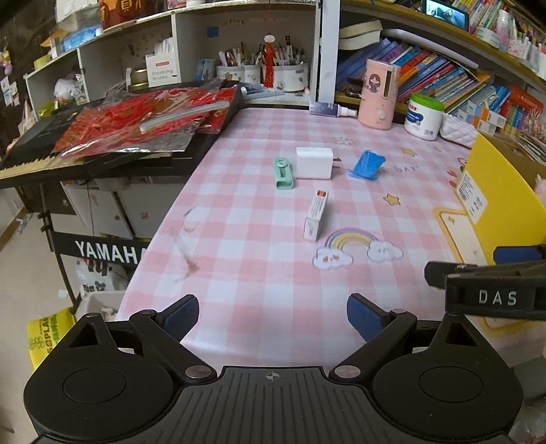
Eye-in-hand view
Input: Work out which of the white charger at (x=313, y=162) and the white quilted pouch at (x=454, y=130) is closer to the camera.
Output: white charger
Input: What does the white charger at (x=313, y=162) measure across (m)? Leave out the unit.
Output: 0.051
